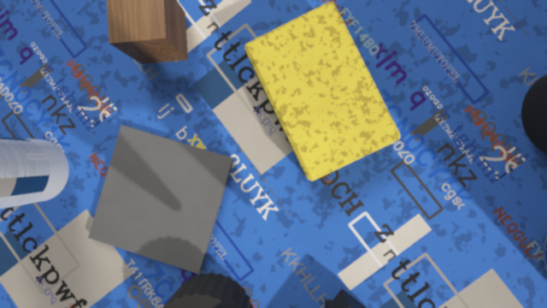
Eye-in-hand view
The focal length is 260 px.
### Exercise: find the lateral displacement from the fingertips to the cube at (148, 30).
My estimate is 7.3 cm to the left.

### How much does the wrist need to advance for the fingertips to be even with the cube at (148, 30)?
Approximately 0.6 cm.

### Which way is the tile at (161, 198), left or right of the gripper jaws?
From what I can see, left.

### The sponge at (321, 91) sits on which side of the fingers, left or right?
For the sponge at (321, 91), it's right.

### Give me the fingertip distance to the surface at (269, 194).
Around 6.5 cm to the surface at (269, 194).

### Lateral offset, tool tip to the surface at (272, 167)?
About 0.5 cm to the left.

